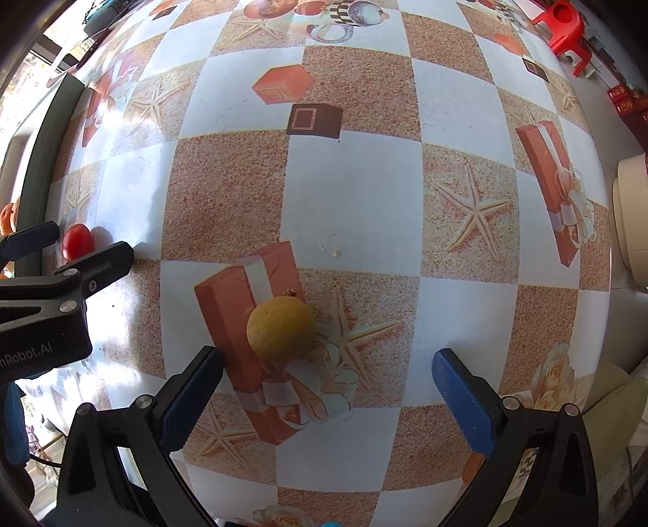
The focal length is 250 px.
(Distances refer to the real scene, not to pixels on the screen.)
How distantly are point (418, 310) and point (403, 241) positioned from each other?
37 mm

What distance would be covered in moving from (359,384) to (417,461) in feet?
0.264

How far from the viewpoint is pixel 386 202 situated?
0.399 ft

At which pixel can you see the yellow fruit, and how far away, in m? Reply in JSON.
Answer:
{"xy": [280, 326], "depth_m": 0.101}

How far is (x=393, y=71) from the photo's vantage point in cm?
11.7

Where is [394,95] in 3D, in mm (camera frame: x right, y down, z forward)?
(41, -110, 118)

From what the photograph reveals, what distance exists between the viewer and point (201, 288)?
124mm

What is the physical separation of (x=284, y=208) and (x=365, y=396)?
0.110 m

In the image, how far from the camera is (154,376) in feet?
0.416

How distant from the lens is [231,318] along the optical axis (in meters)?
0.125

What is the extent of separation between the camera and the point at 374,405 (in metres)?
0.127

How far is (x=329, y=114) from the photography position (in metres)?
0.119

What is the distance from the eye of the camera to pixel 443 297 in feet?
0.407

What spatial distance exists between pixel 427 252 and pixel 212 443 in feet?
0.592

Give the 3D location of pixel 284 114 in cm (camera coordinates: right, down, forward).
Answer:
(-2.4, -9.3, 11.9)
